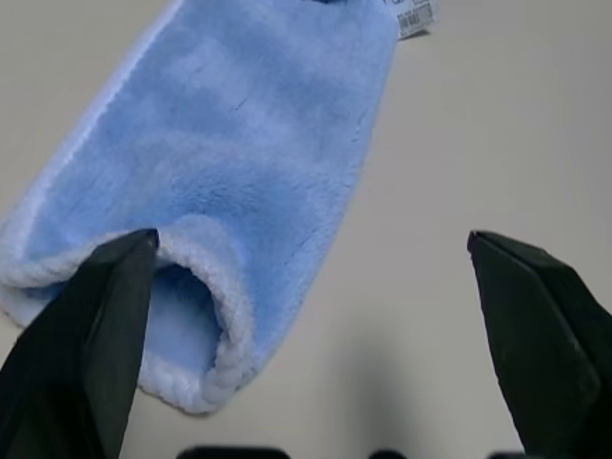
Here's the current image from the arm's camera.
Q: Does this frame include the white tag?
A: yes
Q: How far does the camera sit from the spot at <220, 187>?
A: around 154 millimetres
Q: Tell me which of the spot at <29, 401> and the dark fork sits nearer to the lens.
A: no dark fork in view
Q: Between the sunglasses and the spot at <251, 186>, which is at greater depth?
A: no sunglasses in this image
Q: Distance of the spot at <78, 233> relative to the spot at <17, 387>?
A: around 81 millimetres
